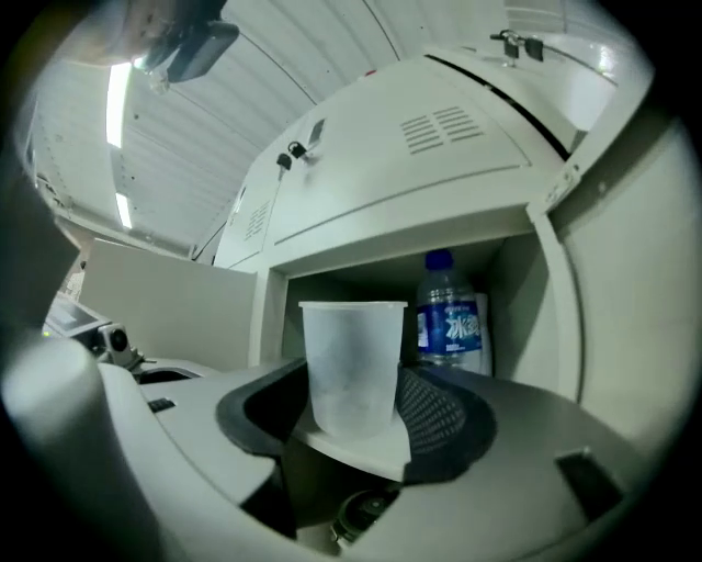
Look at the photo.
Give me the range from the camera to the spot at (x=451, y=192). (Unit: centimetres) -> about 9.4 cm
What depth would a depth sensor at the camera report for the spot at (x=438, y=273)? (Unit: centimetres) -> about 16.9 cm
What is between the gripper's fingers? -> a translucent plastic cup
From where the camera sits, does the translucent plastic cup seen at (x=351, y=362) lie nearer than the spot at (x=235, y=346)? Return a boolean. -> true
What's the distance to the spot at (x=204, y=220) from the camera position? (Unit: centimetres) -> about 216.1 cm
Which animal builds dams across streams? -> the beaver
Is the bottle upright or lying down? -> upright
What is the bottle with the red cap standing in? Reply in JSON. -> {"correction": "the bottle's cap is blue, not red", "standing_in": "an open locker compartment"}
